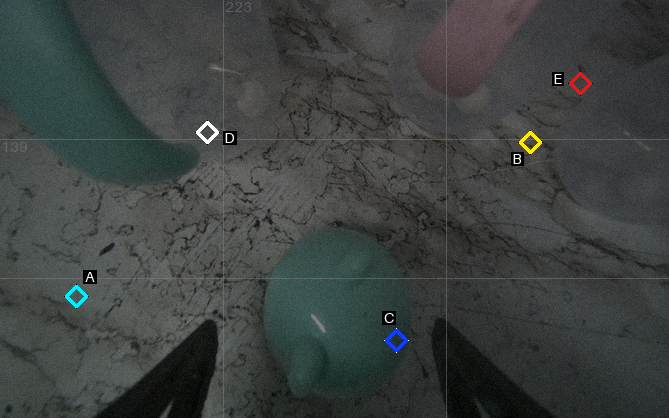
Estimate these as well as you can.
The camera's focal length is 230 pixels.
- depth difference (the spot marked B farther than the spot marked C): 72 millimeters
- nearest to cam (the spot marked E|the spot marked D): The spot marked D
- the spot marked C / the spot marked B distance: 160 millimeters
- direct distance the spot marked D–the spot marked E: 265 millimeters
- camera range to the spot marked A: 120 millimeters
